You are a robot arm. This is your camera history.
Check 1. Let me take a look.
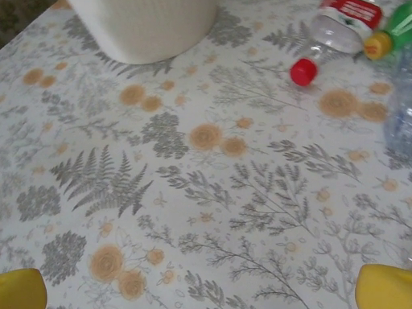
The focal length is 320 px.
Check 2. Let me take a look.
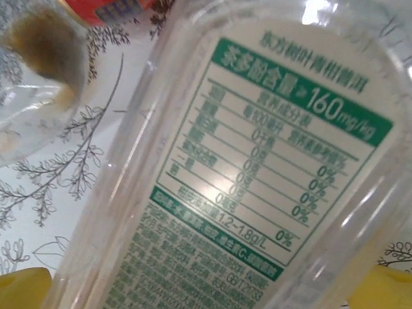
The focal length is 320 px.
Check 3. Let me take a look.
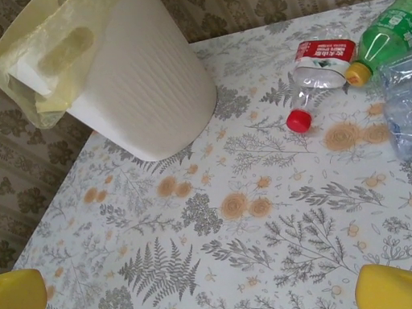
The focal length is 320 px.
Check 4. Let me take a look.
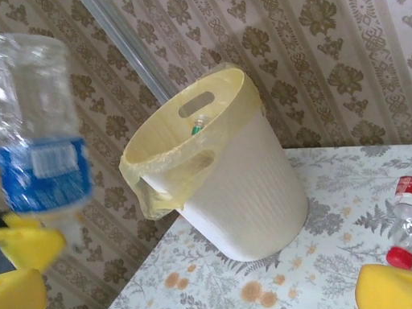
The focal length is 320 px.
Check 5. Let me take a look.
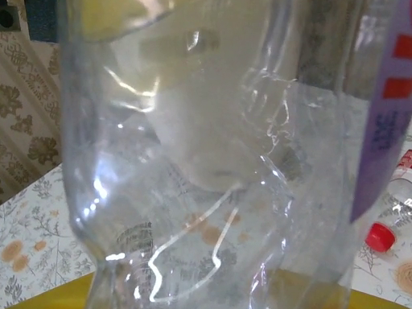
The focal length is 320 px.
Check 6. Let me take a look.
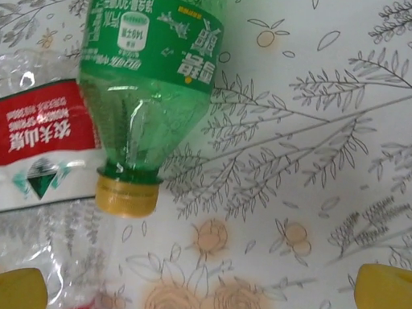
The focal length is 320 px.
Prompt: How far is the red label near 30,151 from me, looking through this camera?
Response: About 6.5 inches

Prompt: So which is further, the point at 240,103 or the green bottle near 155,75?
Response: The point at 240,103

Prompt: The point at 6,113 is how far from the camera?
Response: About 6.8 inches

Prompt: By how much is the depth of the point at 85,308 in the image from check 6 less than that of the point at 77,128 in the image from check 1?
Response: 11.6 inches

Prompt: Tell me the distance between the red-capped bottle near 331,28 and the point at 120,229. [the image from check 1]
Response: About 14.6 inches

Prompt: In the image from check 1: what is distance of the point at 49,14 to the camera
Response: About 25.8 inches

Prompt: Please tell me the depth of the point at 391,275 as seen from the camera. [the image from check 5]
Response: About 14.3 inches

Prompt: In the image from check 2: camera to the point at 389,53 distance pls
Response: About 3.7 inches

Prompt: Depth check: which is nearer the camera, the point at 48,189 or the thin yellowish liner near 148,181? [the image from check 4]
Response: The point at 48,189

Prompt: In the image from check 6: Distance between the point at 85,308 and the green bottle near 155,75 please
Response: About 5.4 inches

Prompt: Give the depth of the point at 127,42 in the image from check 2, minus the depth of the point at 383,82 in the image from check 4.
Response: -17.9 inches

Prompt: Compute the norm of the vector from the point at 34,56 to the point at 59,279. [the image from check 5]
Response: About 17.3 inches

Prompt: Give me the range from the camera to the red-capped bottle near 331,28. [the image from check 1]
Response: About 16.5 inches

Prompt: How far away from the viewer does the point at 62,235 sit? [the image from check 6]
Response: About 6.5 inches

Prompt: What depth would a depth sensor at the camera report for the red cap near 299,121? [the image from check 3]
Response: About 16.7 inches

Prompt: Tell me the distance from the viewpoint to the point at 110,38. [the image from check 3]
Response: About 16.0 inches

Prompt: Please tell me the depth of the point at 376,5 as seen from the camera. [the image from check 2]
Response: About 3.7 inches

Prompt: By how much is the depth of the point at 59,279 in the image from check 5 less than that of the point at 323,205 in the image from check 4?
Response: 6.1 inches

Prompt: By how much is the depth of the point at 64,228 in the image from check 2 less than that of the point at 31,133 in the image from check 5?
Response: 21.1 inches

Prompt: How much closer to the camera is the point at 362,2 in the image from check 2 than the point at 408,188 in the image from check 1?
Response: 9.2 inches

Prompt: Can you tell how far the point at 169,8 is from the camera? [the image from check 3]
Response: About 28.4 inches

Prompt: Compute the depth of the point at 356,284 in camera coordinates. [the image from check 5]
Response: About 14.4 inches

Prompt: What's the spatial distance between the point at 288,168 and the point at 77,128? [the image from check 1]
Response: About 12.3 inches

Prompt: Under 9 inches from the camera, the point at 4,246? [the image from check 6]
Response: Yes

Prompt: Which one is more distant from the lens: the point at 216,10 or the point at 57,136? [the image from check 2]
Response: The point at 57,136

